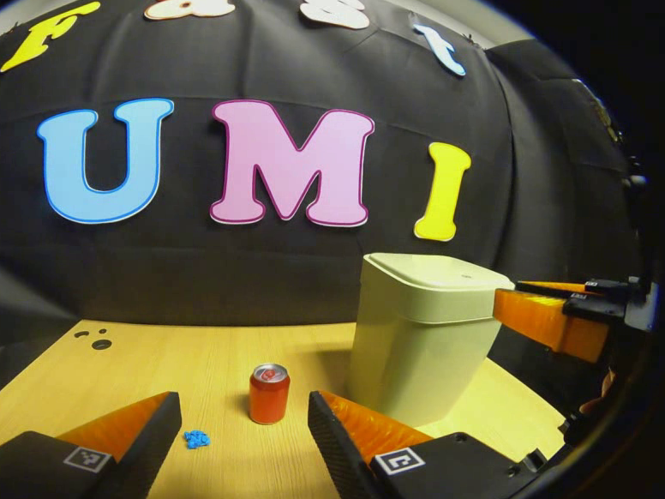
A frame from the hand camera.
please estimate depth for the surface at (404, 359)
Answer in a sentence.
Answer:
Its depth is about 0.310 m.
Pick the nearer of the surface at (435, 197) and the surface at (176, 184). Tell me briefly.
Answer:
The surface at (176, 184).
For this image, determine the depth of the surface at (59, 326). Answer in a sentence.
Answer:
The depth is 0.485 m.
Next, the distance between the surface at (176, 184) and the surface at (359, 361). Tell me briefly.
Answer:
Roughly 0.537 m.
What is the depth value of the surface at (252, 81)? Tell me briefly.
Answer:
0.505 m.
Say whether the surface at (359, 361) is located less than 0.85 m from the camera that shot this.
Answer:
yes
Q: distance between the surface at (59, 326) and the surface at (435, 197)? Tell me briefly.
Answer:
Somewhere around 1.179 m.
